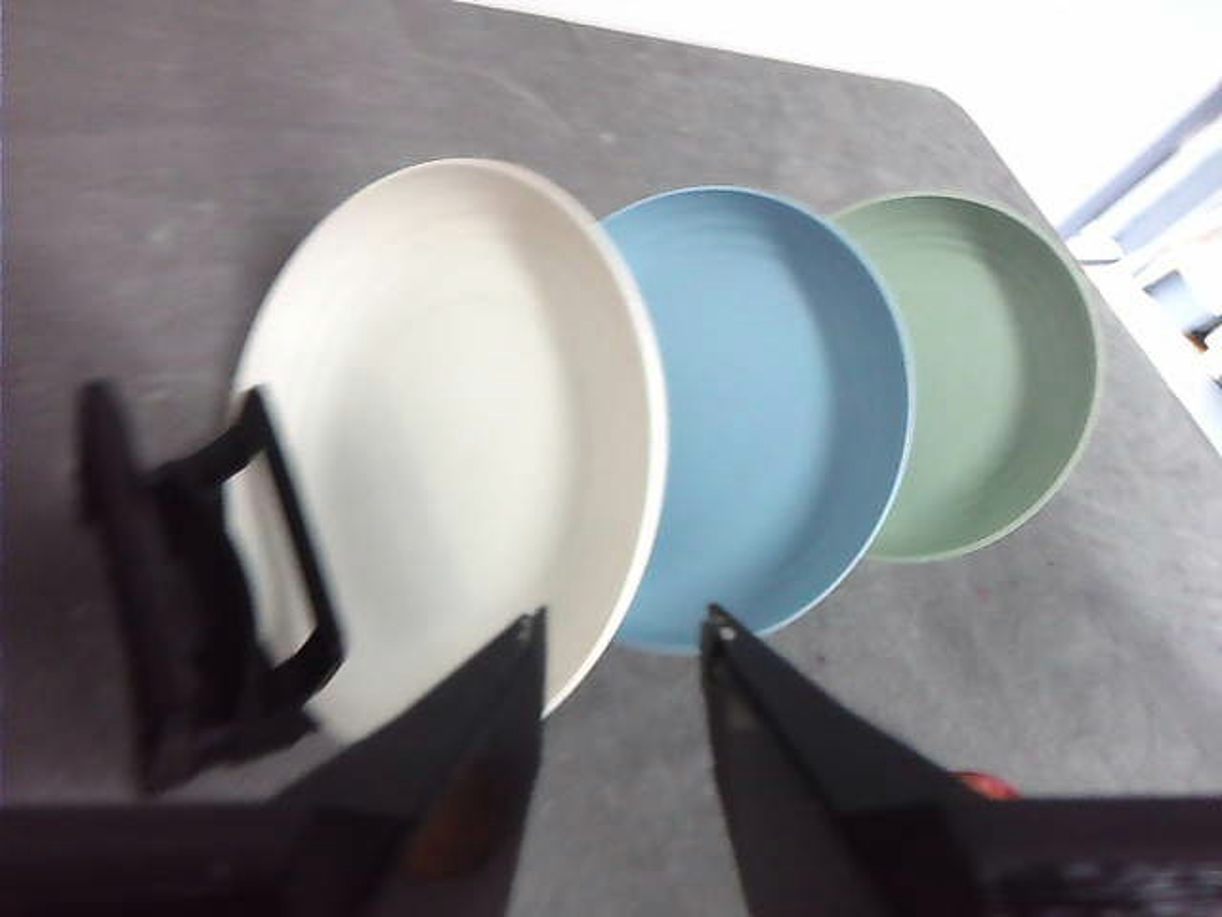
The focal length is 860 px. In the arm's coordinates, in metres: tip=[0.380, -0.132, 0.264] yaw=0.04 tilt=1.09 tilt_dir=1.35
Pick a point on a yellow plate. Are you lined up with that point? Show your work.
Yellow plate: pixel (461, 423)
Where the gripper would land if it went straight down: below the image
Offset right in the image: about -0.001 m
Offset up in the image: about 0.153 m
Image right, in the arm's axes = (cos(yaw), sin(yaw)) = (cos(0.04), sin(0.04)) = (0.999, 0.040)
Image up, in the arm's axes = (-sin(yaw), cos(yaw)) = (-0.040, 0.999)
Move = offset right * image right + offset up * image up = -0.001 * (0.999, 0.040) + 0.153 * (-0.040, 0.999) = (-0.007, 0.153) m
New position = tip + move = (0.380, -0.132) + (-0.007, 0.153) = (0.373, 0.021) m
Distance to move = sqrt((-0.007)^2 + 0.153^2) = 0.153 m
Lined up (within 0.02 m)? 0.153 >= 0.02, so no
